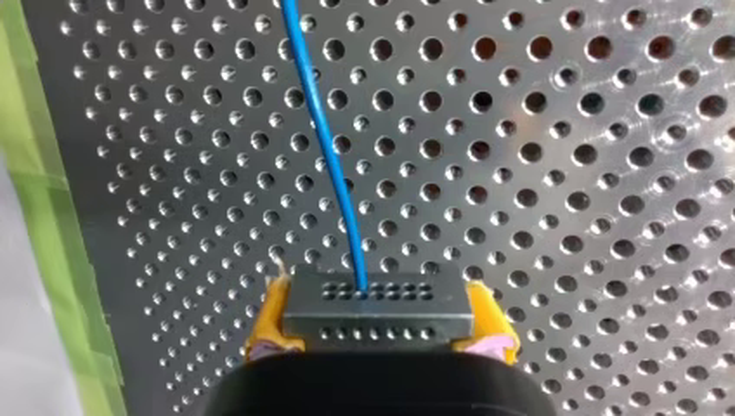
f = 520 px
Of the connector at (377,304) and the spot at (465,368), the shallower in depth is the spot at (465,368).
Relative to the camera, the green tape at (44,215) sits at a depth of 30 cm.
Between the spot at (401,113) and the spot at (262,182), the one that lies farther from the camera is the spot at (262,182).
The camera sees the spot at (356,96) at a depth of 22 cm.
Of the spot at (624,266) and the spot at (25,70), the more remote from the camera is the spot at (25,70).
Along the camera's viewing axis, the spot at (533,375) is 26 cm out.
